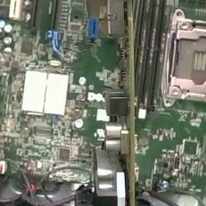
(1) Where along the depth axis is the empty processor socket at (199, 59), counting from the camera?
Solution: 37.1 cm
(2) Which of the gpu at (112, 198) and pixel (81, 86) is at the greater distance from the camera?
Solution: pixel (81, 86)
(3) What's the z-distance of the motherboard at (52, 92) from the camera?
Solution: 36.1 cm
